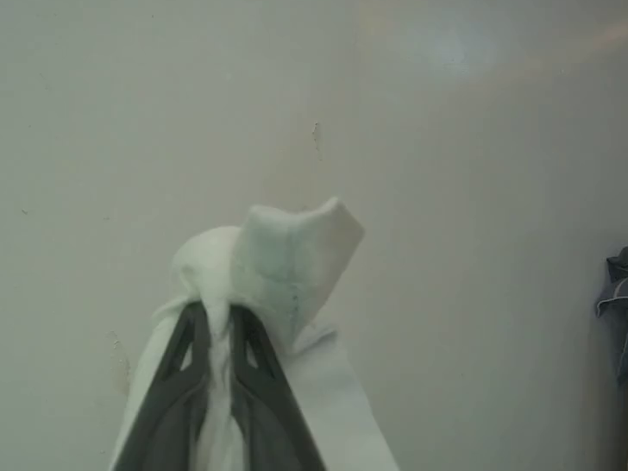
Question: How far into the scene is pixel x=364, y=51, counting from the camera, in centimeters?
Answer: Relative to the camera, pixel x=364, y=51 sits at a depth of 64.5 cm.

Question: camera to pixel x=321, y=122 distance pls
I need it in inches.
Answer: The distance from the camera to pixel x=321, y=122 is 23.2 in.

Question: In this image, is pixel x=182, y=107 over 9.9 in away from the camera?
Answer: yes

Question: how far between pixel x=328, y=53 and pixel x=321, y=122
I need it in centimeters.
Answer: The vector from pixel x=328, y=53 to pixel x=321, y=122 has a length of 10.5 cm.

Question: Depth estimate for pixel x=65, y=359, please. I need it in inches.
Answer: From where the picture was taken, pixel x=65, y=359 is about 15.3 in away.

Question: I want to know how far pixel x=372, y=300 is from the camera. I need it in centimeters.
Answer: Measured from the camera, pixel x=372, y=300 is 59.1 cm away.

